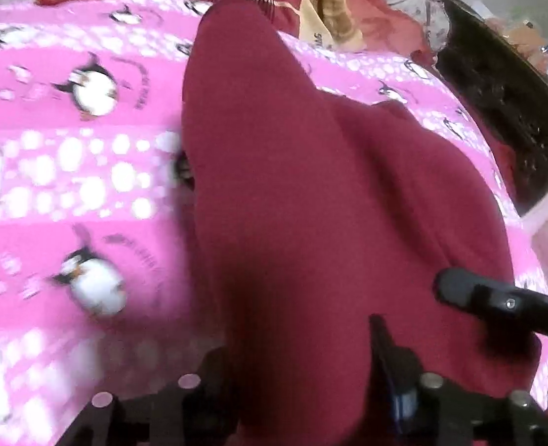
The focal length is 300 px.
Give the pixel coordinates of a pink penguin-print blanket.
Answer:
(44,187)

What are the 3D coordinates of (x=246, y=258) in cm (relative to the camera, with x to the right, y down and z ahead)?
(-0.9, 1.2, 10.1)

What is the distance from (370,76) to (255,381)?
0.468 metres

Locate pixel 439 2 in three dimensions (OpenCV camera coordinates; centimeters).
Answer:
(57.4, -84.0, 78.3)

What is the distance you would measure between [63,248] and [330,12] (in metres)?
0.777

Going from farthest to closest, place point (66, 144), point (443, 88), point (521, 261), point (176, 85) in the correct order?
point (443, 88)
point (521, 261)
point (176, 85)
point (66, 144)

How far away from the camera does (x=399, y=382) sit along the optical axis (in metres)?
0.074

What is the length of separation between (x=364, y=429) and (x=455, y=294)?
3.55 inches

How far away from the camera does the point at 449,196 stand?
0.519ft

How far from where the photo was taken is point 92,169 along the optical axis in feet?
0.591

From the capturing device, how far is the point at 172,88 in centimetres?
20.3

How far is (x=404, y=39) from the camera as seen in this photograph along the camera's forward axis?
69.6 cm

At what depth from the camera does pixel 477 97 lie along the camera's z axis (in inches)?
35.77

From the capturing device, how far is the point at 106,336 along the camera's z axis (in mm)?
150

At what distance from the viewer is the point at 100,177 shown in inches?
7.12

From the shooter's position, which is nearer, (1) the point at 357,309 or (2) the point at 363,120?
(1) the point at 357,309

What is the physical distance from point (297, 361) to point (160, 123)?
0.182m

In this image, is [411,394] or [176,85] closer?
[411,394]
